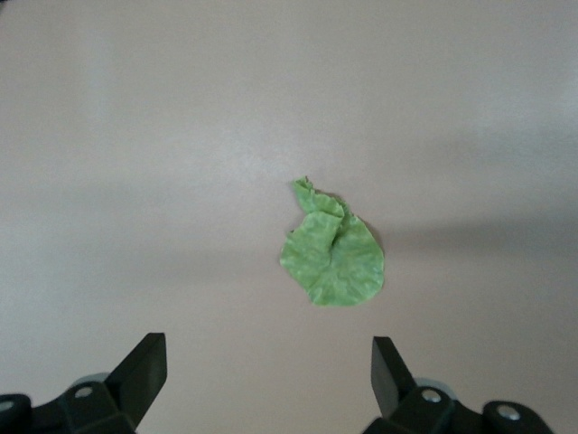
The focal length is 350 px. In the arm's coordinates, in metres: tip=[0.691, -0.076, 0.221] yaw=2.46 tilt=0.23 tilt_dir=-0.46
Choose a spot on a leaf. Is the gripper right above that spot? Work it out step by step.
Leaf: pixel (334, 258)
Where the gripper would land: (327, 250)
Gap right in the image ≈ 0.007 m
Gap up in the image ≈ -0.010 m
Image right, in the arm's axes = (cos(yaw), sin(yaw)) = (cos(2.46), sin(2.46)) = (-0.777, 0.630)
Image up, in the arm's axes = (-sin(yaw), cos(yaw)) = (-0.630, -0.777)
Move = gap right × image right + gap up × image up = 0.007 × (-0.777, 0.630) + (-0.010) × (-0.630, -0.777) = (0.001, 0.012) m
Goal = tip + move = (0.691, -0.076) + (0.001, 0.012) = (0.692, -0.064) m
Distance to move = √(0.001² + 0.012²) = 0.012 m
Lined up (within 0.02 m)? 0.012 < 0.02, so yes
